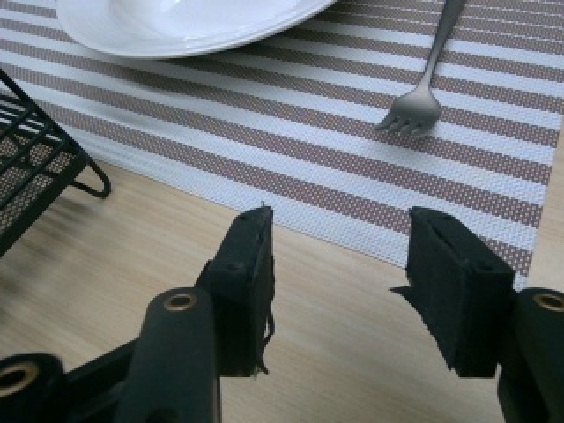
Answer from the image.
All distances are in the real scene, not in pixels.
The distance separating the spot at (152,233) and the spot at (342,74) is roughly 13.5 centimeters.
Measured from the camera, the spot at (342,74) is 21.7 centimeters away.
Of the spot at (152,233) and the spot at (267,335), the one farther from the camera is the spot at (152,233).
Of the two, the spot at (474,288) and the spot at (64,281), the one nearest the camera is the spot at (474,288).
